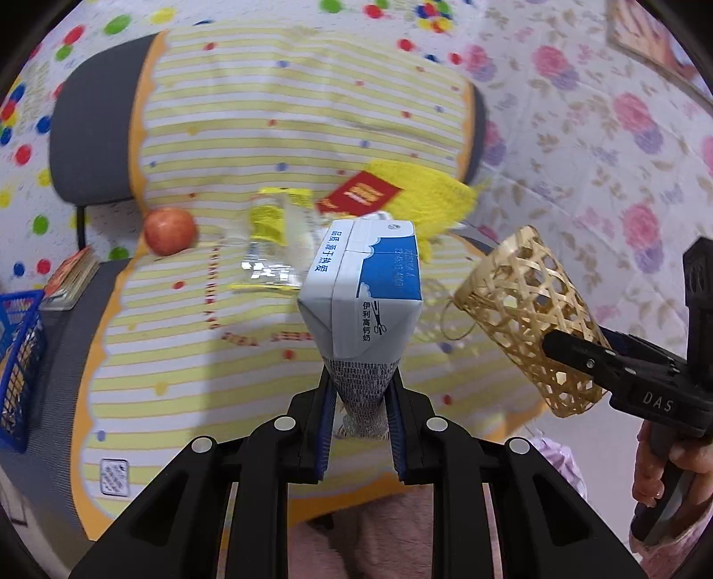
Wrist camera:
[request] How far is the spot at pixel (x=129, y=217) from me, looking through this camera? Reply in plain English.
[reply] 394 millimetres from the camera.
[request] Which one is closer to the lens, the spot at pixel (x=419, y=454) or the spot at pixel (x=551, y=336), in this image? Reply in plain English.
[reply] Pretty sure it's the spot at pixel (x=419, y=454).
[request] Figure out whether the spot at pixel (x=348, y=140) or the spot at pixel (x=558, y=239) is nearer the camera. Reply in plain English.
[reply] Looks like the spot at pixel (x=348, y=140).
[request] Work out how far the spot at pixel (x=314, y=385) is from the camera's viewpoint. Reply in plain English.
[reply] I'd say 201 millimetres.
